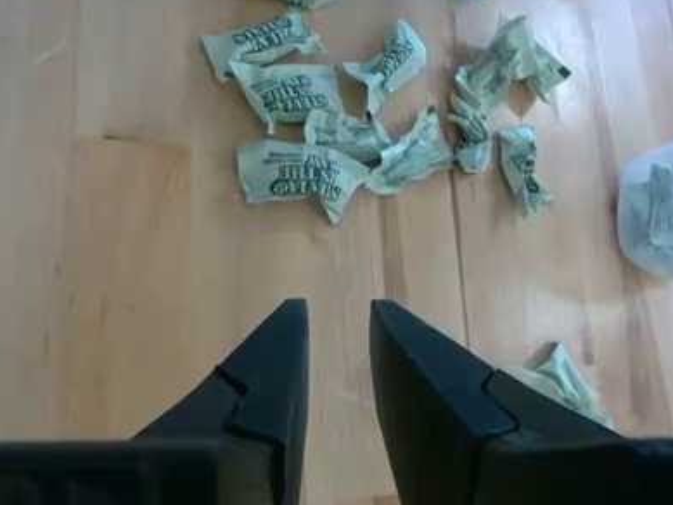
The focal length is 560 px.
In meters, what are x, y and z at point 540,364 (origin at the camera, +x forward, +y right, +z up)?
(0.292, 0.102, -0.056)

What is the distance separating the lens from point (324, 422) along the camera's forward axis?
22.9cm

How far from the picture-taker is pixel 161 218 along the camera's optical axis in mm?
210

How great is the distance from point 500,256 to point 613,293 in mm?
85

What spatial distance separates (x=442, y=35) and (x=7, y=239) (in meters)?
0.232

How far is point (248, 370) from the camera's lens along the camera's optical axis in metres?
0.075

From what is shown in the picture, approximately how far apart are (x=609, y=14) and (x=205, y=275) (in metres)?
0.328

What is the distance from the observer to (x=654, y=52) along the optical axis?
39.7 centimetres

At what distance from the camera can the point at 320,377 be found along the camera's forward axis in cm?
23.1

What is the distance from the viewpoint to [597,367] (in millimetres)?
312

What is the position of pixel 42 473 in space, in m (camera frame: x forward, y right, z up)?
(0.035, -0.019, -0.014)

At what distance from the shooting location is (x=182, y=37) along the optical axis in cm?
22.7

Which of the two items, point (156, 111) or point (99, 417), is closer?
point (99, 417)

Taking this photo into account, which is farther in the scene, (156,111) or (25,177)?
(156,111)

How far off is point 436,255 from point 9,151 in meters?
0.185

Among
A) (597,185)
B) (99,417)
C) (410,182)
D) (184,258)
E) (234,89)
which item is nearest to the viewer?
(99,417)

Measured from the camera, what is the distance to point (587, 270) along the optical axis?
32.2cm

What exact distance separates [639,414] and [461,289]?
5.32 inches

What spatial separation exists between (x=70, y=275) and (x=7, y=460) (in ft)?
0.566

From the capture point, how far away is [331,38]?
26.4cm

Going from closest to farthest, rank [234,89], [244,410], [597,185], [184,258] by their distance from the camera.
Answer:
1. [244,410]
2. [184,258]
3. [234,89]
4. [597,185]

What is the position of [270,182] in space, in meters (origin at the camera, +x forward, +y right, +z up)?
(0.224, -0.027, 0.028)
